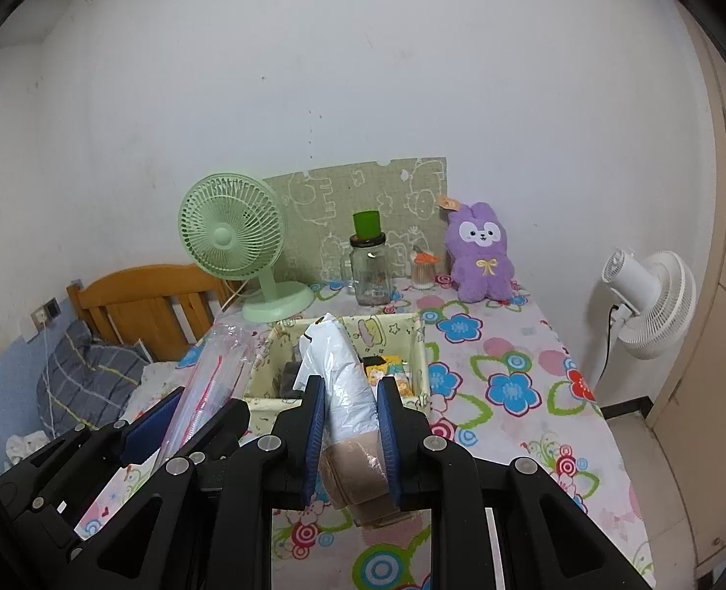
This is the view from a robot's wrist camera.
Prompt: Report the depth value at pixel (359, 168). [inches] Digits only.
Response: 25.0

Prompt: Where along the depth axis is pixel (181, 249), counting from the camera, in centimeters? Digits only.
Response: 76.0

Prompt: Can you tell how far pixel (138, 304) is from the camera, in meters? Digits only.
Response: 0.837

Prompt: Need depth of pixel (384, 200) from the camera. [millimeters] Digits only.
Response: 664

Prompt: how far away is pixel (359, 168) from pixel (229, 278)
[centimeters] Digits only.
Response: 37.0

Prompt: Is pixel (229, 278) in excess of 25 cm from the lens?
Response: yep

